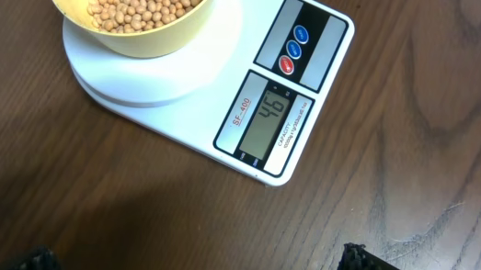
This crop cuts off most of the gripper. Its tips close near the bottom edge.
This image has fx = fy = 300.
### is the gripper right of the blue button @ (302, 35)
No.

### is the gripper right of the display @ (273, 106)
No.

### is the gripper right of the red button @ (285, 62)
No.

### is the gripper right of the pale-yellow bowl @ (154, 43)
Yes.

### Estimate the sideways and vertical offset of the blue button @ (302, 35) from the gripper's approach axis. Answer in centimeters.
8.0 to the right and 5.8 up

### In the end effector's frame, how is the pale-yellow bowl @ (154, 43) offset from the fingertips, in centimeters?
2.9 to the left, 5.6 up and 13.3 forward

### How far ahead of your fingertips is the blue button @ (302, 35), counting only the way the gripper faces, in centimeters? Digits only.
18.3

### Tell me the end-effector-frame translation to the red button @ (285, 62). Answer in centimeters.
6.6 to the right, 3.9 up and 17.0 forward

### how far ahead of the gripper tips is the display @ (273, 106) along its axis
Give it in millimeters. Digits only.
149

